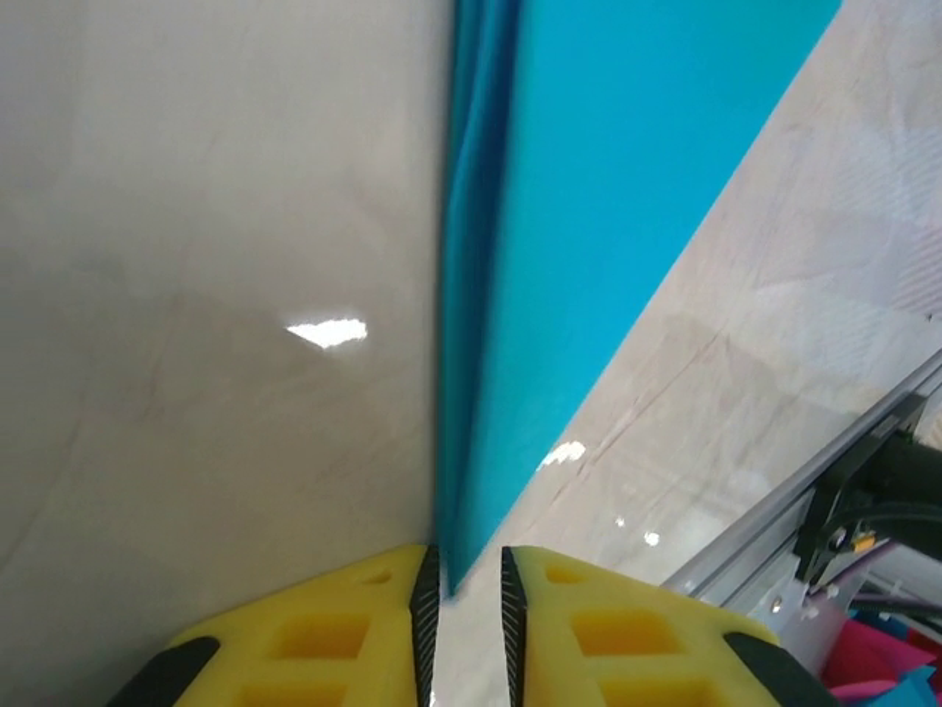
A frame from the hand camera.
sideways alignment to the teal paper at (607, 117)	Right: 2.0 centimeters.
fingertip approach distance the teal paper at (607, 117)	2.2 centimeters.
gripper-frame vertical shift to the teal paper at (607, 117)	Up: 6.7 centimeters.
